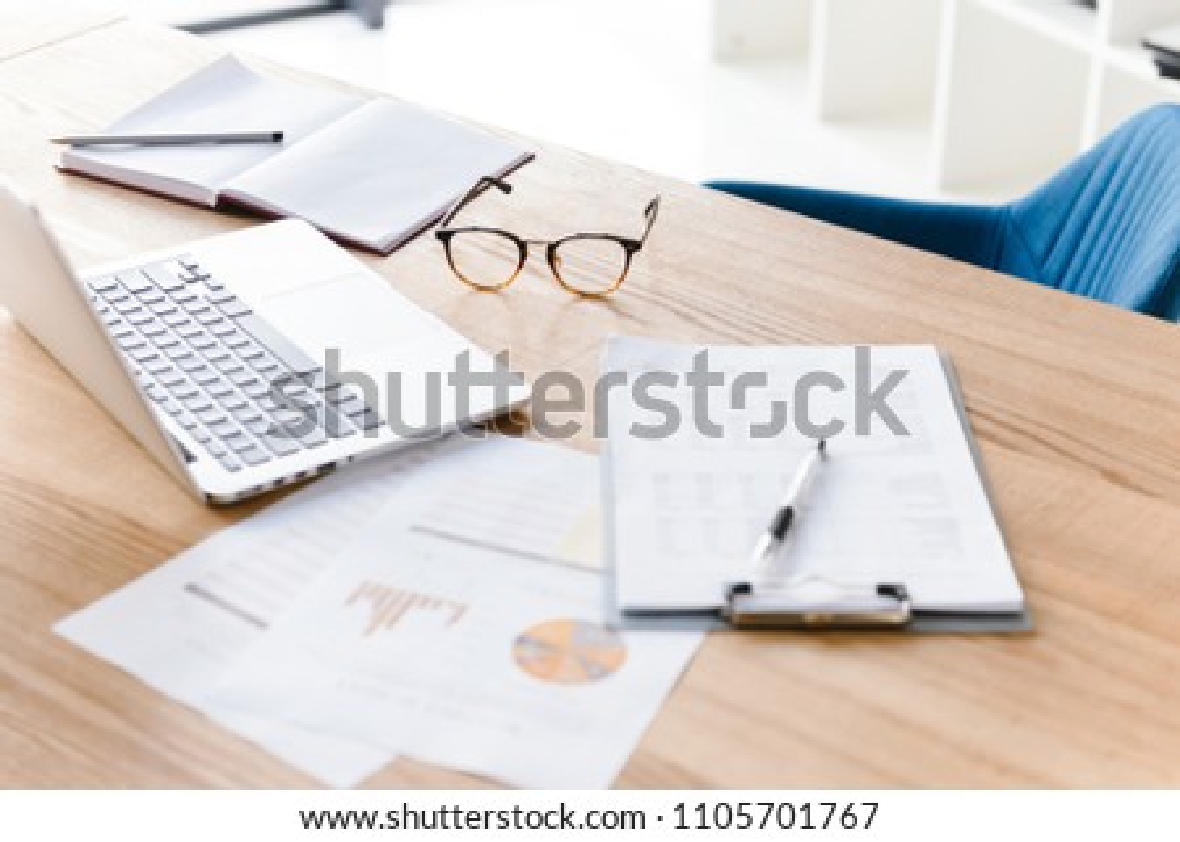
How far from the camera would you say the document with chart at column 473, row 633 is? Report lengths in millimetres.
approximately 1324 mm

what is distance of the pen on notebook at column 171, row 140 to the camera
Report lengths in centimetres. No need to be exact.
approximately 180 cm

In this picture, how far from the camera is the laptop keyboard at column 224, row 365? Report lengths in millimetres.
approximately 1529 mm

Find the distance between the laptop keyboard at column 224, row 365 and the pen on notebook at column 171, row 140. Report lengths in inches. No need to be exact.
approximately 13 in

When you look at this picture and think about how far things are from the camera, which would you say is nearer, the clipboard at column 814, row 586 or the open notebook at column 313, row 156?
the clipboard

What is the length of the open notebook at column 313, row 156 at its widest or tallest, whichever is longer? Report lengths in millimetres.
approximately 311 mm

